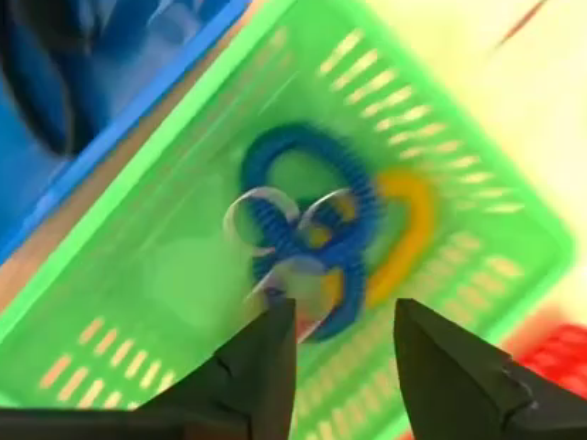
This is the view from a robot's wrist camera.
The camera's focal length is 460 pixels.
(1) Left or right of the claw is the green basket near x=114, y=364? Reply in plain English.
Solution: The side of the gripper that the green basket near x=114, y=364 is on is the left.
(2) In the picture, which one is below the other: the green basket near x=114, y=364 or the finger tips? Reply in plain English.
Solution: The green basket near x=114, y=364 appears below the finger tips in the picture.
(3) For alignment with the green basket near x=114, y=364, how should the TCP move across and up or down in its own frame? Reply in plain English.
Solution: To center the green basket near x=114, y=364 on the tool axis, the gripper moves 8.0 cm to the left and 4.6 cm down.
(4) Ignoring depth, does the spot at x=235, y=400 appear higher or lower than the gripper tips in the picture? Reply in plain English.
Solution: The spot at x=235, y=400 is lower in the picture.
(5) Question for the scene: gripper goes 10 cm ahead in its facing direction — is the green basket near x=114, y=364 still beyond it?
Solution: No.
